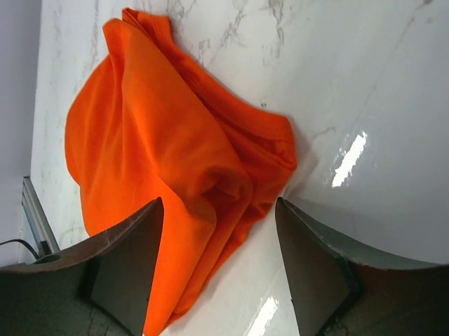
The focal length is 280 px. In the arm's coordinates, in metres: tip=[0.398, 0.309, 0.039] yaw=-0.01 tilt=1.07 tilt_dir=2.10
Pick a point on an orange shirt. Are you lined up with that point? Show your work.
Orange shirt: at (155, 129)
Going straight down, the gripper lands at: (219, 206)
Gap right in the image ≈ -0.027 m
Gap up in the image ≈ 0.043 m
Image right, in the arm's axes = (cos(yaw), sin(yaw)) = (cos(-0.01), sin(-0.01)) = (1.000, -0.010)
Image up, in the arm's axes = (-sin(yaw), cos(yaw)) = (0.010, 1.000)
Move = gap right × image right + gap up × image up = -0.027 × (1.000, -0.010) + 0.043 × (0.010, 1.000) = (-0.027, 0.043) m
Goal = tip + move = (0.398, 0.309) + (-0.027, 0.043) = (0.371, 0.352) m
Distance to move = √((-0.027)² + 0.043²) = 0.051 m
Lined up (within 0.02 m)? 0.051 ≥ 0.02, so no
